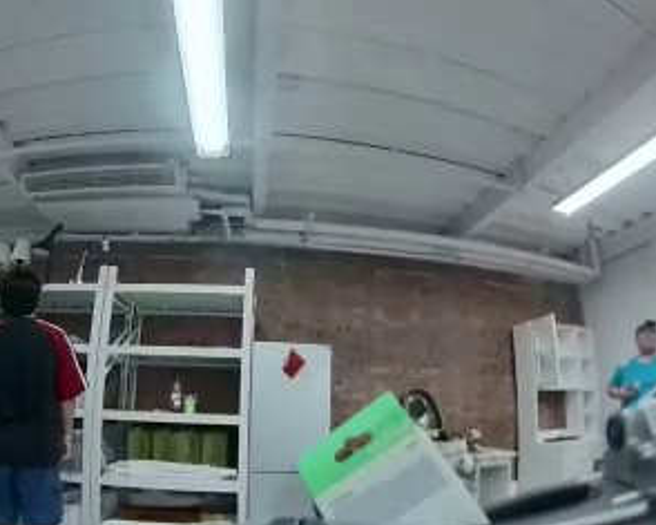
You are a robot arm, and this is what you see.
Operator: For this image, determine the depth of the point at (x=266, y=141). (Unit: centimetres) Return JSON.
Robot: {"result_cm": 215.8}
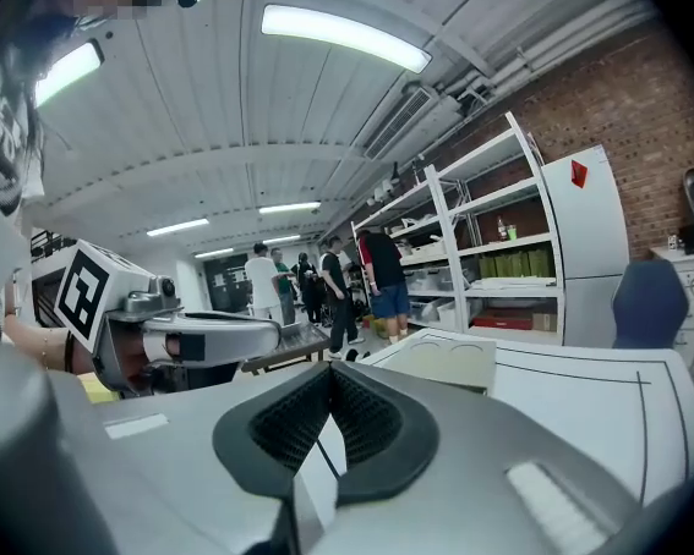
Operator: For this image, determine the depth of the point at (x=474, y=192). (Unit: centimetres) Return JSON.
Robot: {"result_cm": 193.7}
